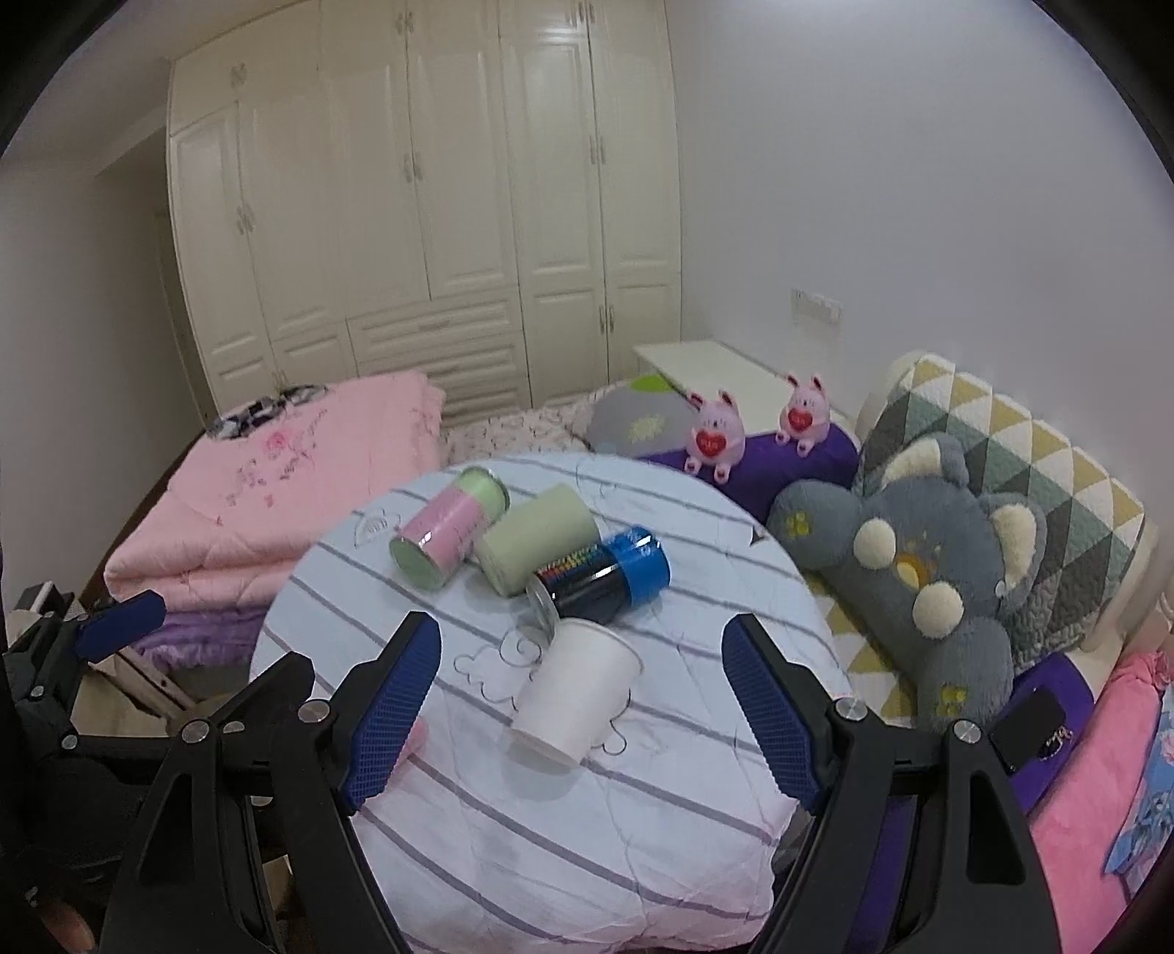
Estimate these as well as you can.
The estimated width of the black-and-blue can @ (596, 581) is 61 mm.
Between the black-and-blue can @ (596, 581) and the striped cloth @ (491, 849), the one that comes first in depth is the striped cloth.
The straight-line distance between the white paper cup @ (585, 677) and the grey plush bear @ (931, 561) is 655 mm.
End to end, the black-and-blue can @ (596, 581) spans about 116 mm.
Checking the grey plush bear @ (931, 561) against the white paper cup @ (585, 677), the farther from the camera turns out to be the grey plush bear.
